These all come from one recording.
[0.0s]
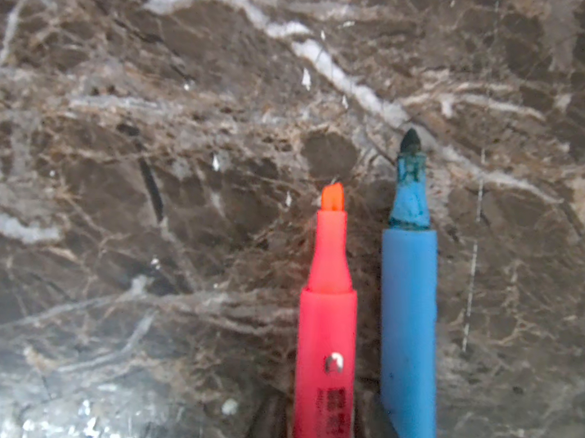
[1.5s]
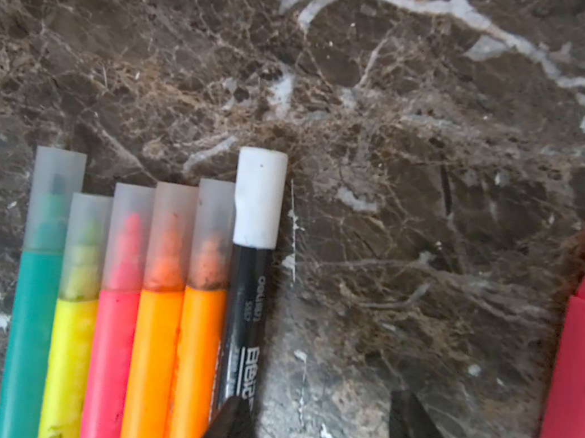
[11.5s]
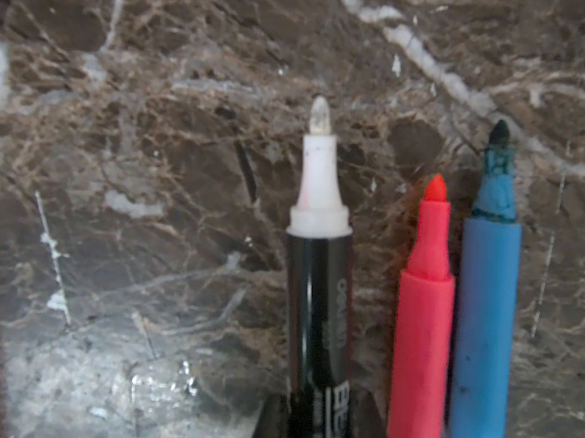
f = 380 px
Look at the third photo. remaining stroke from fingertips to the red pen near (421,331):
13 millimetres
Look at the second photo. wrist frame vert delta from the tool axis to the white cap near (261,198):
up: 31 millimetres
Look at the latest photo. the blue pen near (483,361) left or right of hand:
right
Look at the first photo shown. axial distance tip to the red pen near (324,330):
5 millimetres
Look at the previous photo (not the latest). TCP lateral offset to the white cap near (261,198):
left: 21 millimetres
